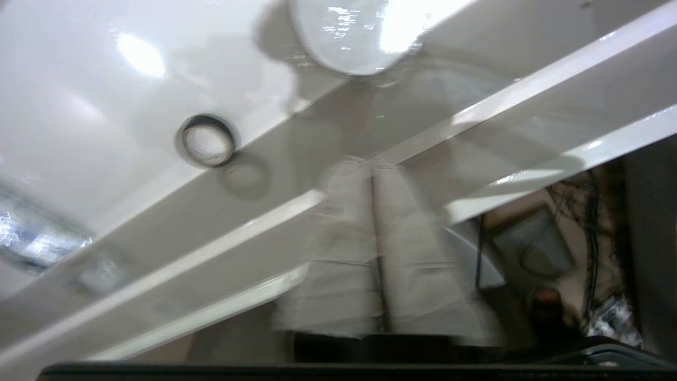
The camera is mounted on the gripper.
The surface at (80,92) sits 333 mm from the camera.
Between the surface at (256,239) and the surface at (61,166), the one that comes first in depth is the surface at (256,239).
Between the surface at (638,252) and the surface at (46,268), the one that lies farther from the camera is the surface at (638,252).
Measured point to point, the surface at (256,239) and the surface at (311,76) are 161 mm apart.
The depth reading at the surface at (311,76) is 328 mm.
